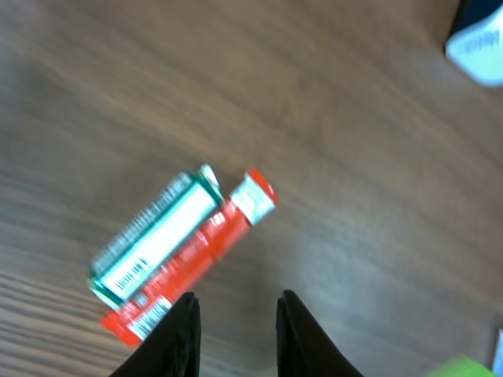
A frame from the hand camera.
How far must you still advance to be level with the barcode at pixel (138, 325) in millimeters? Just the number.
99
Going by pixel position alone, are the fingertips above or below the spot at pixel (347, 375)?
above
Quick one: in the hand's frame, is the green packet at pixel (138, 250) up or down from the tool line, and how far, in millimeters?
down: 51
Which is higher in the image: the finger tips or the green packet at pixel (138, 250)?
the green packet at pixel (138, 250)
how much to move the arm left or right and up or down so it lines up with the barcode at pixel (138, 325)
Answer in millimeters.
left: 70, down: 116
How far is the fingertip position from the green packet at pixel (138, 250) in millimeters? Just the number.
125
